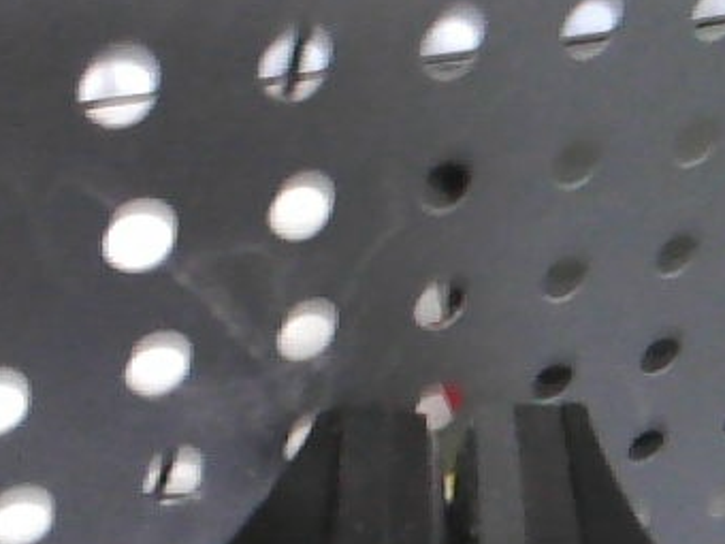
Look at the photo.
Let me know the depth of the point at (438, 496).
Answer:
The depth is 9.8 cm.
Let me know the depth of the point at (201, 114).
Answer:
The depth is 10.3 cm.
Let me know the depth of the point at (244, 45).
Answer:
The depth is 10.1 cm.
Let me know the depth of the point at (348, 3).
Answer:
The depth is 10.1 cm.
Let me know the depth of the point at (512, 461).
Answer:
The depth is 10.0 cm.
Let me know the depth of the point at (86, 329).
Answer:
The depth is 11.4 cm.
